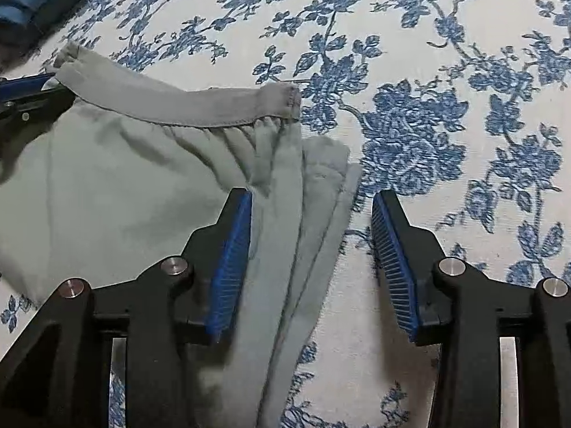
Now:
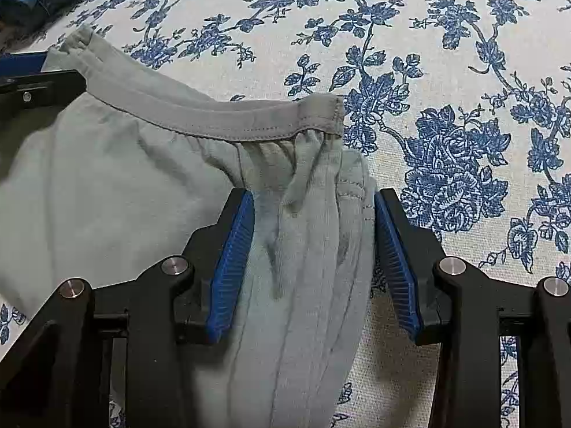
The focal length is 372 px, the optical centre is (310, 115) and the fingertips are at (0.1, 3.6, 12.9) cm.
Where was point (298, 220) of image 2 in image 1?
[268, 199]
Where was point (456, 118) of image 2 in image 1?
[412, 90]
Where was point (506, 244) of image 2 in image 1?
[464, 206]
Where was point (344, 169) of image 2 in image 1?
[313, 152]
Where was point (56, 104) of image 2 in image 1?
[52, 117]
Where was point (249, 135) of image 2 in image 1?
[215, 122]
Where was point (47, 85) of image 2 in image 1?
[44, 103]
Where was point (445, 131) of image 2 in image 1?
[401, 103]
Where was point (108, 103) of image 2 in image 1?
[96, 105]
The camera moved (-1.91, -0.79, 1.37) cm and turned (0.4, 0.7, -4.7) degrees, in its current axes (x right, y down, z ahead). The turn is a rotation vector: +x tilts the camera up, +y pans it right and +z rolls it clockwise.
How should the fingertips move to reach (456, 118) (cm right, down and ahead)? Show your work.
In image 1: (412, 90)
Lens distortion: too large to triangulate
Depth: about 16.6 cm
Right of the camera: about 6.9 cm
Down from the camera: about 0.1 cm
From the fingertips = (right, down, depth) - fingertips = (6.9, 0.1, 16.6) - (0.1, 3.6, 12.9) = (6.8, -3.5, 3.7) cm
Would the fingertips close on that exact spot? no
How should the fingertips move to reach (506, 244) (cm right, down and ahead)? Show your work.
In image 1: (464, 206)
Lens distortion: too large to triangulate
Depth: about 12.2 cm
Right of the camera: about 7.5 cm
Down from the camera: about 5.0 cm
From the fingertips = (right, down, depth) - fingertips = (7.5, 5.0, 12.2) - (0.1, 3.6, 12.9) = (7.4, 1.4, -0.7) cm
Would the fingertips close on that exact spot? no
